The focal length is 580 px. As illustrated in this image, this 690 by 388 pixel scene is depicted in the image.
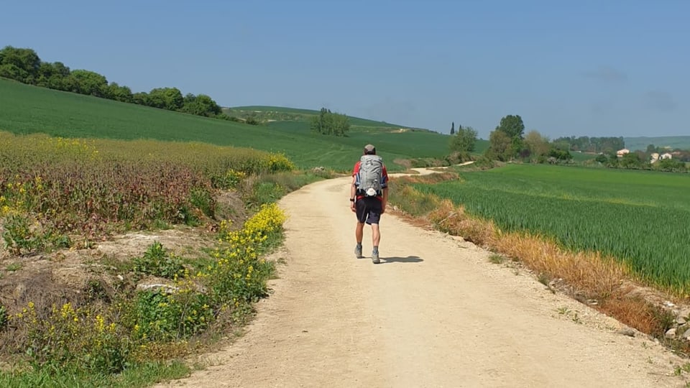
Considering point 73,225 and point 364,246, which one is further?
point 364,246

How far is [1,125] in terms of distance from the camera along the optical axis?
41.6m

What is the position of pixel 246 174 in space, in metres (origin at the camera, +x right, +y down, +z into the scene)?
(-4.95, -0.96, 29.27)

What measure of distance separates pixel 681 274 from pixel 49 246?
941 centimetres

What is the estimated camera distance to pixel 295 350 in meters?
6.16

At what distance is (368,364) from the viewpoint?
5676mm

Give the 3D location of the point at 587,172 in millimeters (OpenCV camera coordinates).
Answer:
(32967, -2882, 78812)

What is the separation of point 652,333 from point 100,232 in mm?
8805

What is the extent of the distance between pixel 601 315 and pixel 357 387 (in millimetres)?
4374

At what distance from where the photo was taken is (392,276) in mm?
9578

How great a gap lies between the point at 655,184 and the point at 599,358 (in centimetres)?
6292

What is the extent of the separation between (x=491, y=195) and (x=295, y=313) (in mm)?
18165

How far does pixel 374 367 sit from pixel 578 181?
6143cm

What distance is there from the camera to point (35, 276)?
695 cm

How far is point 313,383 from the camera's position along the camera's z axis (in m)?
5.24

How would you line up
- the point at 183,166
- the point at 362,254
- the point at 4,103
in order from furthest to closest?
the point at 4,103 → the point at 183,166 → the point at 362,254

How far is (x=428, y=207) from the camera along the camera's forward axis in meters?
19.1

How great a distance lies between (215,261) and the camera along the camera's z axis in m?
9.91

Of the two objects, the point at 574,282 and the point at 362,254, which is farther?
the point at 362,254

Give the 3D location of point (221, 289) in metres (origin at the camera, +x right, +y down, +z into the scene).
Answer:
(-1.71, 1.32, 8.04)

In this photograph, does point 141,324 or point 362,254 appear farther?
point 362,254

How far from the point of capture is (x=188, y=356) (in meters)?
6.07

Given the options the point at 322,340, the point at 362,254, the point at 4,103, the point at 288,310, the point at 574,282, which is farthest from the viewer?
the point at 4,103
